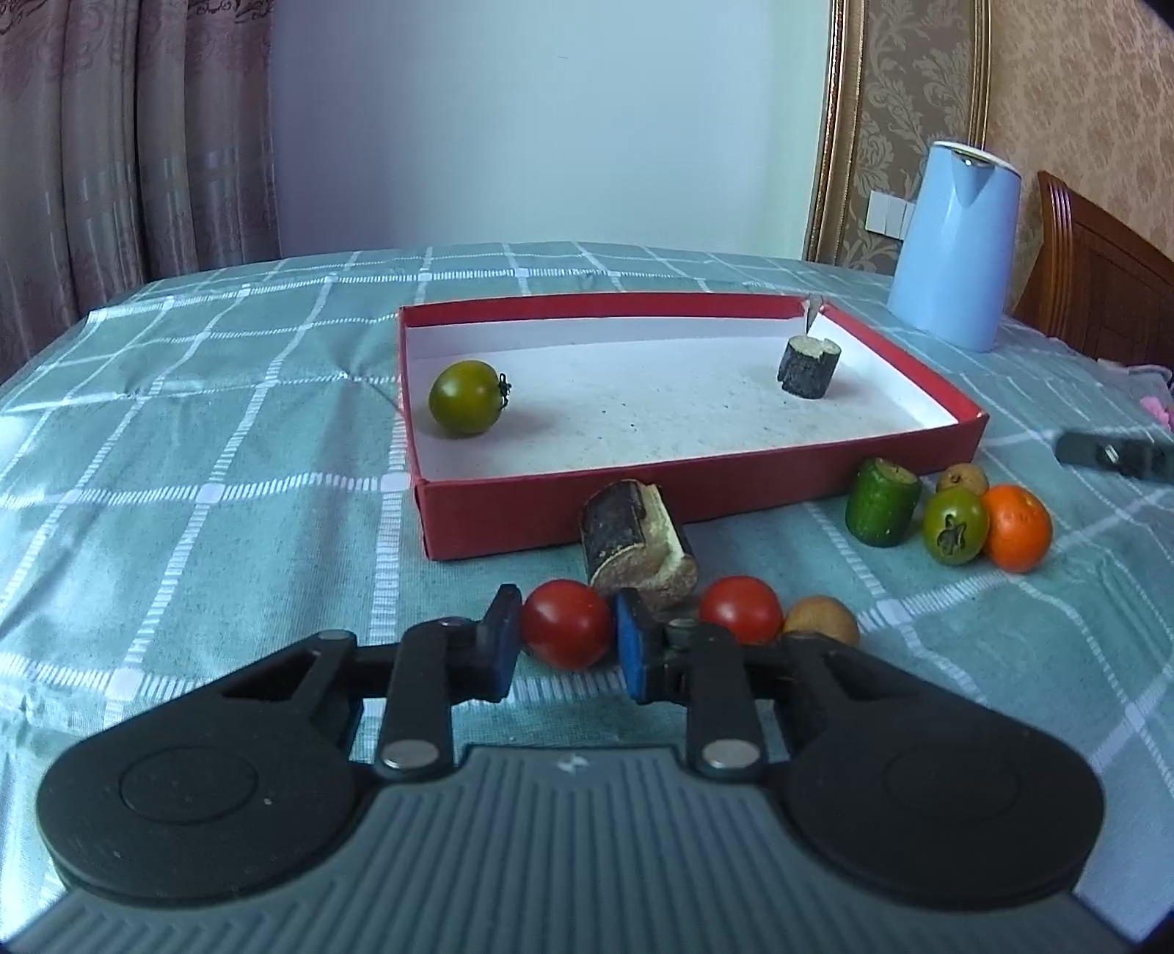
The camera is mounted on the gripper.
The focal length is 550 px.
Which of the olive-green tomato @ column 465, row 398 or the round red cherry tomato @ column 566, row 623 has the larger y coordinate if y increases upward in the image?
the olive-green tomato
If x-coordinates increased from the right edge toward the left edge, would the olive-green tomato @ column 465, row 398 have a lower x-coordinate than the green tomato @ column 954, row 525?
no
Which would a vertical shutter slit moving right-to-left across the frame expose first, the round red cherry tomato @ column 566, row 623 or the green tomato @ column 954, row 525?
the green tomato
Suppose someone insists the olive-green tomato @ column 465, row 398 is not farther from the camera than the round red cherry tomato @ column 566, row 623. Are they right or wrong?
wrong
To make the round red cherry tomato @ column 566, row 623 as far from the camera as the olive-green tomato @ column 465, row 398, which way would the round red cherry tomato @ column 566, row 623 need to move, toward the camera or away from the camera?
away from the camera
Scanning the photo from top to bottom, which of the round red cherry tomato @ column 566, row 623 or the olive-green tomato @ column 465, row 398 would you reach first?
the olive-green tomato
